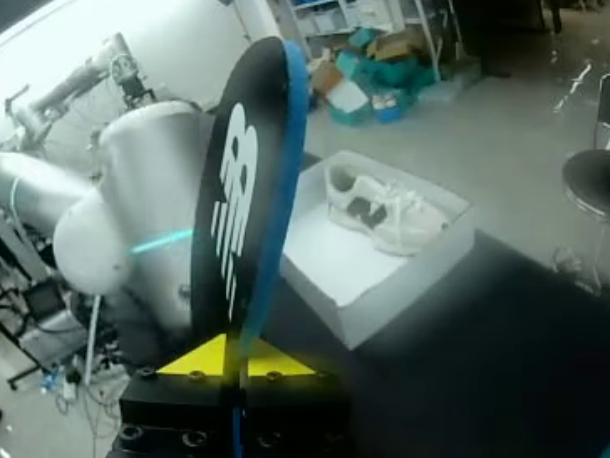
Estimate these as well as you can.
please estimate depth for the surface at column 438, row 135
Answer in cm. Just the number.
250.7
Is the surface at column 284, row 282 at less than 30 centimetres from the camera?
no
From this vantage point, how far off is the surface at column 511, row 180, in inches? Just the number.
72.7
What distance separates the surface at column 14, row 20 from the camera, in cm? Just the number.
260.0
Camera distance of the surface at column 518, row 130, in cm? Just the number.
219.0
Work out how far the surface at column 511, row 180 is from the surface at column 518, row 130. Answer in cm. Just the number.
64.3
